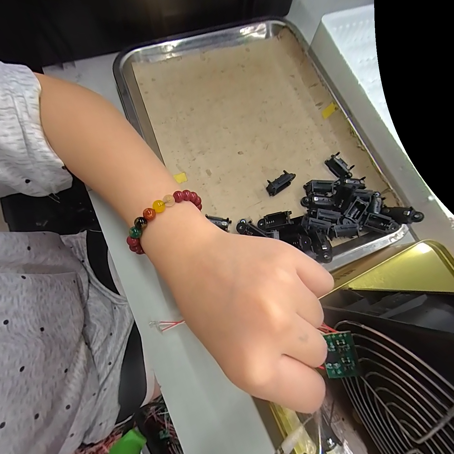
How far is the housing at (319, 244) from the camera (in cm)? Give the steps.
Edge pixels: (316, 230), (323, 263)
Actual span ≈ 3.5 cm
Apparent span = √((323 - 316)² + (263 - 230)²) = 34 px
Focal length ≈ 210 px
Distance = focal length · actual span / apparent span = 210 · 3.5 / 34 = 21.6 cm
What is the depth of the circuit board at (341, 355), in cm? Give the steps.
Edge pixels: (341, 331), (341, 378)
Actual span ≈ 2.8 cm
Apparent span = 378 - 331 = 47 px
Distance = focal length · actual span / apparent span = 210 · 2.8 / 47 = 12.5 cm
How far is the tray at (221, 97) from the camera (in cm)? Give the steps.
Edge pixels: (193, 34), (329, 270)
Actual span ≈ 33.4 cm
Apparent span = √((329 - 193)² + (270 - 34)²) = 272 px
Distance = focal length · actual span / apparent span = 210 · 33.4 / 272 = 25.8 cm
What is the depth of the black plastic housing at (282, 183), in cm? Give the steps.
Edge pixels: (267, 192), (295, 173)
Actual span ≈ 3.9 cm
Apparent span = √((295 - 267)² + (192 - 173)²) = 34 px
Distance = focal length · actual span / apparent span = 210 · 3.9 / 34 = 24.1 cm
